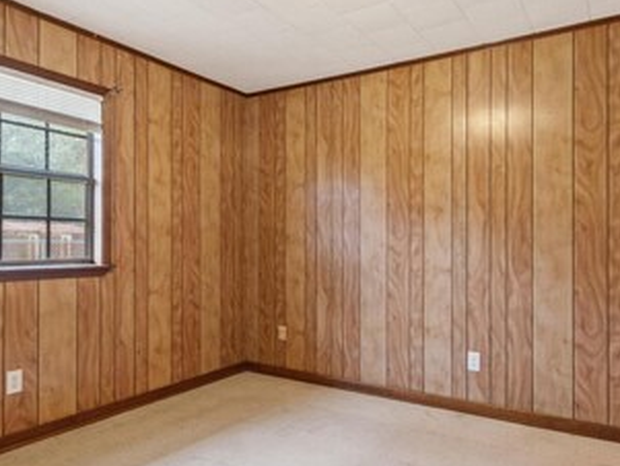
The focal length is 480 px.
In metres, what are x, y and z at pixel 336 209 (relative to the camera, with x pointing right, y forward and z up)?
(0.23, 3.84, 0.18)

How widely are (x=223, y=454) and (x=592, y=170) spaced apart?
2679 mm

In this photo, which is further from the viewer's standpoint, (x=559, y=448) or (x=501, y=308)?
(x=501, y=308)

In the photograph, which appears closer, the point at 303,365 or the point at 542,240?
the point at 542,240

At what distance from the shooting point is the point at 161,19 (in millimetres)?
2970

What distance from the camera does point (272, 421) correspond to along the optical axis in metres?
3.05

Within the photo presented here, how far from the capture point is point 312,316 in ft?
12.9

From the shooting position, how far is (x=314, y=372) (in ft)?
12.8

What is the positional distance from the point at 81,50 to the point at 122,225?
1.13 m

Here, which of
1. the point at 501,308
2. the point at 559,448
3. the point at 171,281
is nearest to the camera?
the point at 559,448

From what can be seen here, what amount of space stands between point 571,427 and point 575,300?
77 centimetres

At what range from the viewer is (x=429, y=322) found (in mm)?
3361

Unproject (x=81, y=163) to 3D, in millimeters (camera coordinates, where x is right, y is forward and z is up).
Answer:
(-1484, 3201, 438)

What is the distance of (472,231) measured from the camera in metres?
3.20

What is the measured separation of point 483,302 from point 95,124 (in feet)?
9.22

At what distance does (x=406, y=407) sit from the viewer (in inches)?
130

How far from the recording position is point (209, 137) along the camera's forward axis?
4.04 meters

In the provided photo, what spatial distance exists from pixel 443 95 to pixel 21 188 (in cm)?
276

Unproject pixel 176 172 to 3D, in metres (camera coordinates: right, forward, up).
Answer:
(-1.02, 3.74, 0.45)

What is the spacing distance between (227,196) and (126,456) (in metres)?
2.26

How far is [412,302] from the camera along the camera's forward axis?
136 inches

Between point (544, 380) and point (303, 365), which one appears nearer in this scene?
point (544, 380)

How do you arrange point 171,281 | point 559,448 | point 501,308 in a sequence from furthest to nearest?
1. point 171,281
2. point 501,308
3. point 559,448
